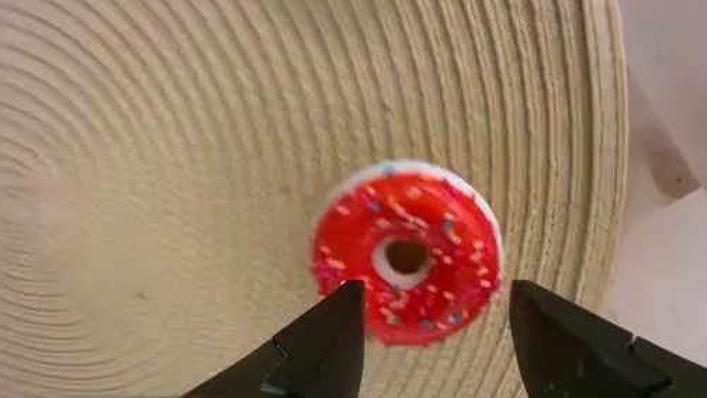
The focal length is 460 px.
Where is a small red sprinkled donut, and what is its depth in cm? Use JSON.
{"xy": [408, 229], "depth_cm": 11.2}
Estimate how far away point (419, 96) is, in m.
0.12
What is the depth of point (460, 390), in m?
0.14
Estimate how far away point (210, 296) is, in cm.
14.3
